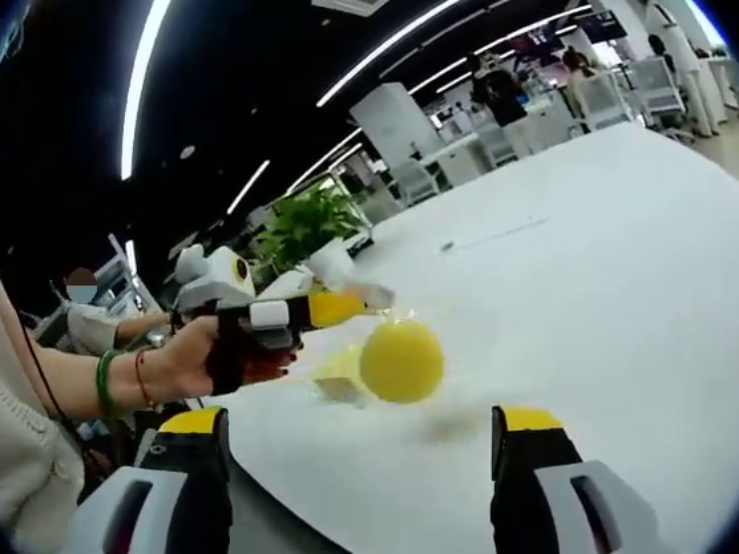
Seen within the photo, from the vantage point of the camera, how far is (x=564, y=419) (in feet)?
0.567

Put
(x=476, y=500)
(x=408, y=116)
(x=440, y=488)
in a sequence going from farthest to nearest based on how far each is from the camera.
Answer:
(x=408, y=116)
(x=440, y=488)
(x=476, y=500)

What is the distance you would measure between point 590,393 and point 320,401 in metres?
0.382

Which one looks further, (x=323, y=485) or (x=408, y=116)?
(x=408, y=116)

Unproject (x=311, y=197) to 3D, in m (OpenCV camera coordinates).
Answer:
(-0.189, -0.265, 0.889)

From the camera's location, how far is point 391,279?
691mm

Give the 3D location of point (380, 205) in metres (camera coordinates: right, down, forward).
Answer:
(0.226, -1.410, 5.392)

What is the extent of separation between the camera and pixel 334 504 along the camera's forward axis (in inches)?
8.90

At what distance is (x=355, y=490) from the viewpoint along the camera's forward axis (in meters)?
0.232

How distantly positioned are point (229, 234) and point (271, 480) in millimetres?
5928

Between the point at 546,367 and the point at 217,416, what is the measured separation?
280 mm

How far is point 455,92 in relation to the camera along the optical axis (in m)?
5.111

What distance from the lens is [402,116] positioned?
5.080m

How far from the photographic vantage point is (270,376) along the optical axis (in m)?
0.261

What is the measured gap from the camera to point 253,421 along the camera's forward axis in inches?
18.71

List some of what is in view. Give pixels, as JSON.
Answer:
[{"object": "white table", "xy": [624, 306]}]

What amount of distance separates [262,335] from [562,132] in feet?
10.793
